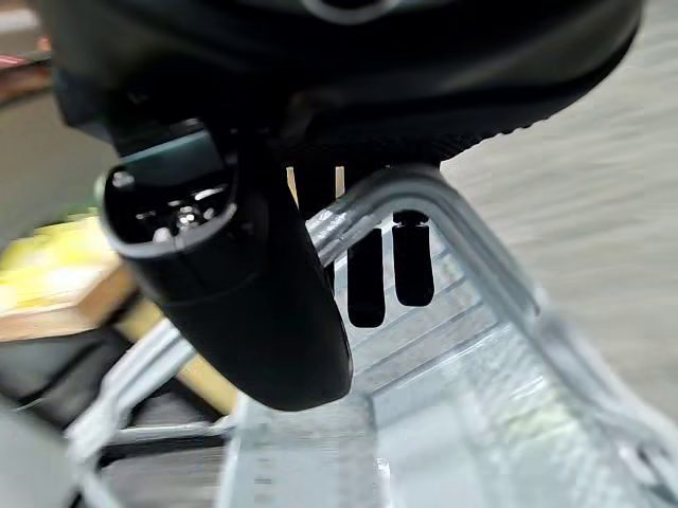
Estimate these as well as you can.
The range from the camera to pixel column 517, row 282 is 0.127 m.
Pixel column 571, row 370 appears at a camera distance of 0.146 m.
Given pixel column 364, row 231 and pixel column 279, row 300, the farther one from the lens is pixel column 364, row 231.
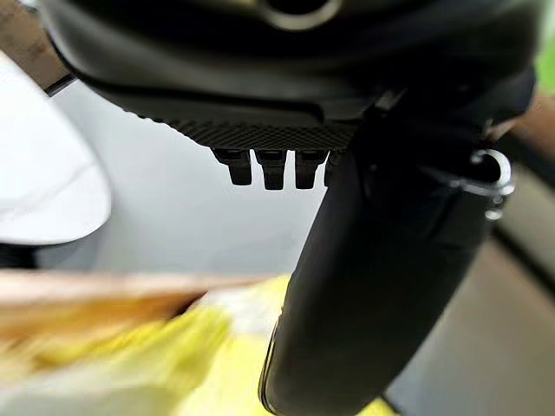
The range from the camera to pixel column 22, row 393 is 0.115 m.
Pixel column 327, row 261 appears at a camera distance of 0.063 m.
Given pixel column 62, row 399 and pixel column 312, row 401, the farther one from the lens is pixel column 62, row 399.
